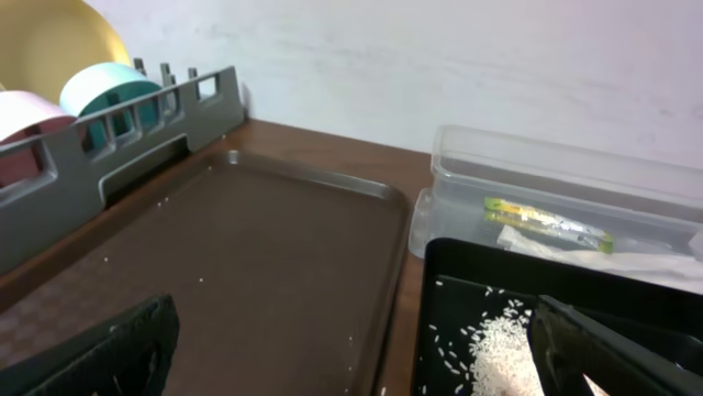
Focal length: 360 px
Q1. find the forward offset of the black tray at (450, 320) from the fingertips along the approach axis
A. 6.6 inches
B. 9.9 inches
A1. A

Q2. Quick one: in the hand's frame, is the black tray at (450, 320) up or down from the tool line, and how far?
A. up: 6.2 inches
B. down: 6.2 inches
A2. B

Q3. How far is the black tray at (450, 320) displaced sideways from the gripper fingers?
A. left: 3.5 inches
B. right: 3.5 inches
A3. B

